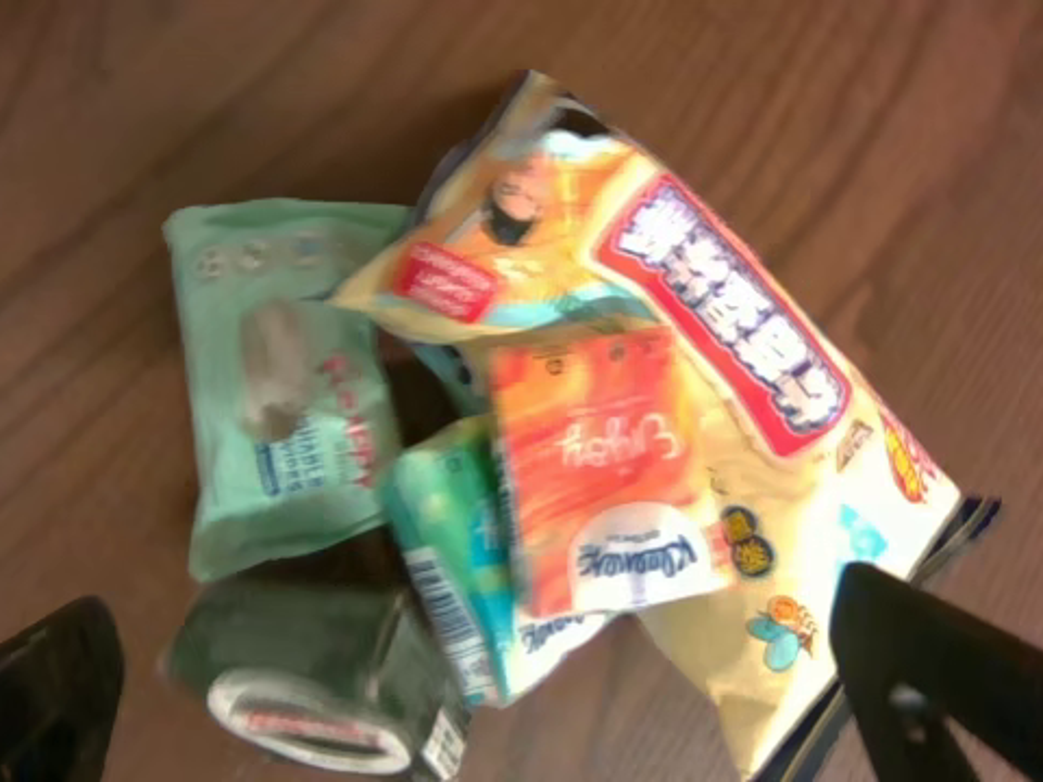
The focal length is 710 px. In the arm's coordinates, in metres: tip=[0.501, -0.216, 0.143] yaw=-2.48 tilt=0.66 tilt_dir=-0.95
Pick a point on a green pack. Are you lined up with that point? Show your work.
Green pack: at (296, 435)
Spot straight below the gripper: (444, 599)
Gap right in the picture ≈ -0.043 m
Gap up in the picture ≈ 0.045 m
Picture right, in the arm's axes = (cos(yaw), sin(yaw)) = (cos(-2.48), sin(-2.48)) = (-0.789, -0.614)
Picture up, in the arm's axes = (-sin(yaw), cos(yaw)) = (0.614, -0.789)
Move = gap right × picture right + gap up × picture up = -0.043 × (-0.789, -0.614) + 0.045 × (0.614, -0.789) = (0.062, -0.009) m
New position = tip + move = (0.501, -0.216) + (0.062, -0.009) = (0.563, -0.225) m
Length of the move = √(0.062² + (-0.009)²) = 0.063 m
Lined up (within 0.02 m)? 0.063 ≥ 0.02, so no
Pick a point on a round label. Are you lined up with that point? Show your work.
Round label: at (272, 707)
Spot straight below the gripper: (444, 599)
Gap right in the picture ≈ -0.044 m
Gap up in the picture ≈ -0.028 m
Picture right, in the arm's axes = (cos(yaw), sin(yaw)) = (cos(-2.48), sin(-2.48)) = (-0.789, -0.614)
Picture up, in the arm's axes = (-sin(yaw), cos(yaw)) = (0.614, -0.789)
Move = gap right × picture right + gap up × picture up = -0.044 × (-0.789, -0.614) + (-0.028) × (0.614, -0.789) = (0.018, 0.049) m
New position = tip + move = (0.501, -0.216) + (0.018, 0.049) = (0.519, -0.167) m
Length of the move = √(0.018² + 0.049²) = 0.052 m
Lined up (within 0.02 m)? 0.052 ≥ 0.02, so no
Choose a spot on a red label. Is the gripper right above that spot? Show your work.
Red label: at (672, 248)
Spot straight below the gripper: (444, 599)
Gap right in the picture ≈ 0.062 m
Gap up in the picture ≈ 0.096 m
Picture right, in the arm's axes = (cos(yaw), sin(yaw)) = (cos(-2.48), sin(-2.48)) = (-0.789, -0.614)
Picture up, in the arm's axes = (-sin(yaw), cos(yaw)) = (0.614, -0.789)
Move = gap right × picture right + gap up × picture up = 0.062 × (-0.789, -0.614) + 0.096 × (0.614, -0.789) = (0.010, -0.114) m
New position = tip + move = (0.501, -0.216) + (0.010, -0.114) = (0.511, -0.330) m
Length of the move = √(0.010² + (-0.114)²) = 0.114 m
Lined up (within 0.02 m)? 0.114 ≥ 0.02, so no
